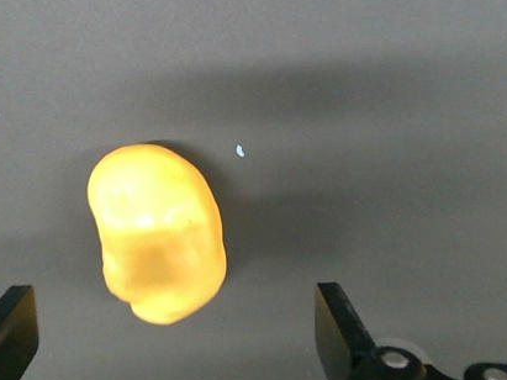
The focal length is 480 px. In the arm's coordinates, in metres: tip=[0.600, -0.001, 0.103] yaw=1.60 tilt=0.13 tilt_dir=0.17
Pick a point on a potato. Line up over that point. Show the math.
Potato: pixel (157, 228)
Spot straight below the gripper: (182, 241)
Error right in the image ≈ -0.012 m
Error up in the image ≈ 0.006 m
Image right, in the arm's axes = (cos(yaw), sin(yaw)) = (cos(1.60), sin(1.60)) = (-0.029, 1.000)
Image up, in the arm's axes = (-sin(yaw), cos(yaw)) = (-1.000, -0.029)
Move = error right × image right + error up × image up = -0.012 × (-0.029, 1.000) + 0.006 × (-1.000, -0.029) = (-0.006, -0.012) m
New position = tip + move = (0.600, -0.001) + (-0.006, -0.012) = (0.594, -0.013) m
Distance to move = √((-0.006)² + (-0.012)²) = 0.013 m
Lined up to begin with (within 0.02 m)? 0.013 < 0.02, so yes
